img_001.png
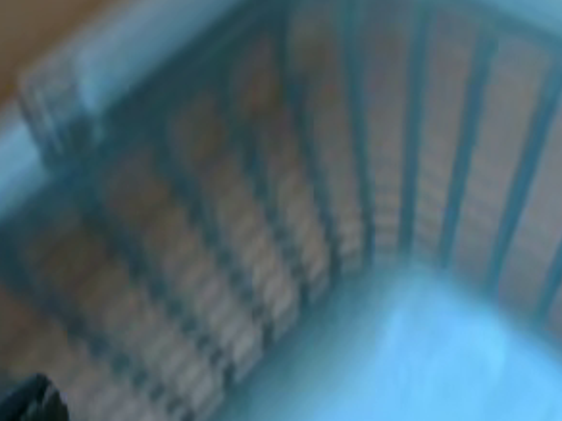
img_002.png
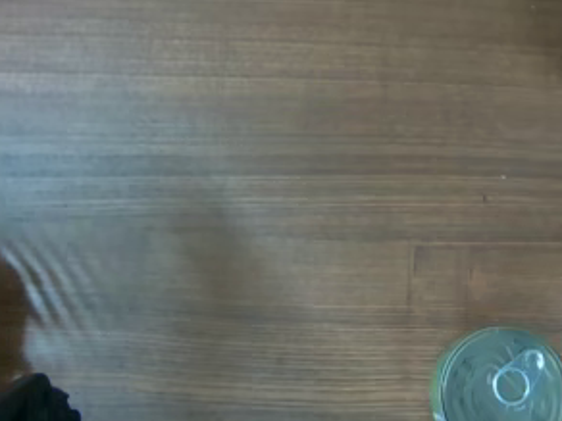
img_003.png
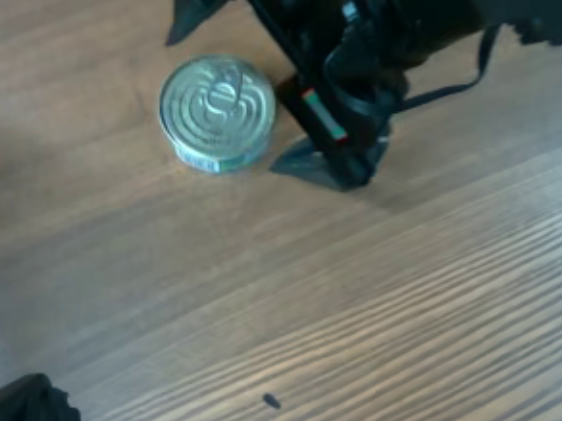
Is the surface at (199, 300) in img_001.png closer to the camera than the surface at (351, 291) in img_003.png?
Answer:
Yes.
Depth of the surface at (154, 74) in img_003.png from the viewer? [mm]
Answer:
457 mm.
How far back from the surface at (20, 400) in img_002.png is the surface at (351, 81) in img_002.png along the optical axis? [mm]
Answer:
322 mm.
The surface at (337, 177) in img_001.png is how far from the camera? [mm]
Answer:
375 mm.
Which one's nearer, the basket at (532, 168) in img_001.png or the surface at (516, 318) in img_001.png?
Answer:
The basket at (532, 168) in img_001.png.
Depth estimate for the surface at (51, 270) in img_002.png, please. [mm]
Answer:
397 mm.
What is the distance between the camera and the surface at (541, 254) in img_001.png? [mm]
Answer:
327 mm.
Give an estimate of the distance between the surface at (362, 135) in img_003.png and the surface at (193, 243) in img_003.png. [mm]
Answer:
162 mm.
